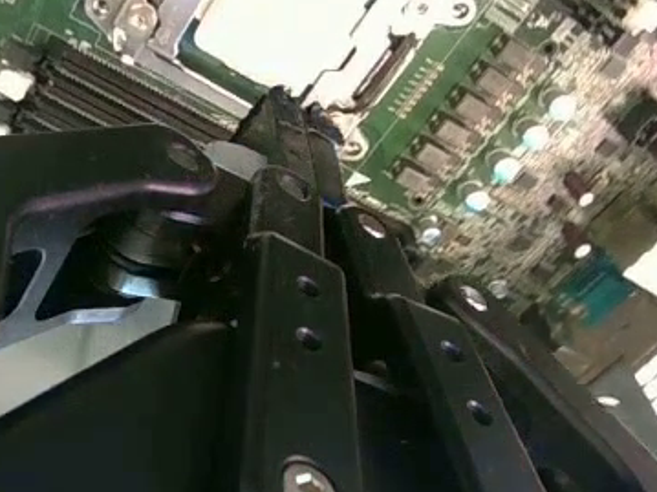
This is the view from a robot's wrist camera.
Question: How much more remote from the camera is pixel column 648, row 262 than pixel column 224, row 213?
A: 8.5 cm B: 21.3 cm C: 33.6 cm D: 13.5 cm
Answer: D

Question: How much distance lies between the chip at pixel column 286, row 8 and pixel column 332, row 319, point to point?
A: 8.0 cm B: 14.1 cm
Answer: B

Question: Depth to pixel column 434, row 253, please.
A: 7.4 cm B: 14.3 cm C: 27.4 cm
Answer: C

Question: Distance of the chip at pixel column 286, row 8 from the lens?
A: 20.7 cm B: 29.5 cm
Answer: A

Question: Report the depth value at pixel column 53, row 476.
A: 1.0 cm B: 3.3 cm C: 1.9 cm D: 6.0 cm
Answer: D

